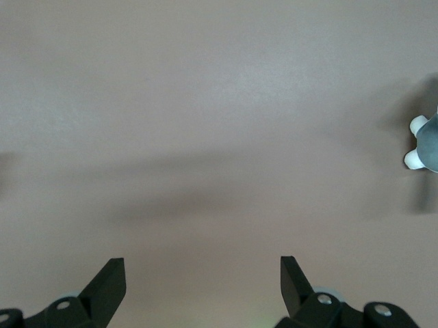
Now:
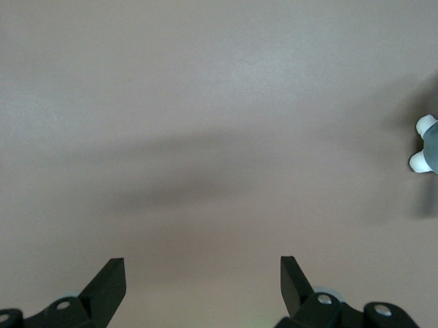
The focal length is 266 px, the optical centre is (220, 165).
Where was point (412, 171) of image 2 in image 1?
[407, 168]
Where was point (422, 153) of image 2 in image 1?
[416, 151]
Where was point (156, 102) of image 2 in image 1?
[170, 100]
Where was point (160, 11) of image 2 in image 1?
[176, 17]
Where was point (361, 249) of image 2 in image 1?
[359, 243]
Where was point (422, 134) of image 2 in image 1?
[415, 133]
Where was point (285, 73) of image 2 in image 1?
[289, 75]
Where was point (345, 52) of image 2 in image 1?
[343, 57]
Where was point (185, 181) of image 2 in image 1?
[194, 174]
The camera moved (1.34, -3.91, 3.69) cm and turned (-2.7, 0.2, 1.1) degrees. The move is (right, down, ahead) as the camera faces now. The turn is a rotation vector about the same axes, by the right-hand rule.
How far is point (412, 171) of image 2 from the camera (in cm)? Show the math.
Match in image 1: (407, 168)
Lens distortion: small
Without the rotation = (407, 168) rotated by (2.7, -0.2, -1.1) degrees = (406, 152)
Parallax in y = 152 − 171 = -19 px
Pixels from centre = 152 − 165 = -13 px
Depth = (focal length × move down − pixels from centre × move ahead) / parallax = (266 × (-3.91) − (-13) × 3.69) / (-19) = (-1040.06 − (-47.97)) / (-19) = -992.09 / (-19) = 52.2 cm
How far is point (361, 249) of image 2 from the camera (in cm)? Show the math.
Match in image 1: (359, 243)
Lens distortion: small
Without the rotation = (359, 243) rotated by (2.7, -0.2, -1.1) degrees = (357, 227)
Parallax in y = 227 − 249 = -22 px
Pixels from centre = 227 − 165 = 62 px
Depth = (focal length × move down − pixels from centre × move ahead) / parallax = (266 × (-3.91) − 62 × 3.69) / (-22) = (-1040.06 − 228.78) / (-22) = -1268.84 / (-22) = 57.7 cm
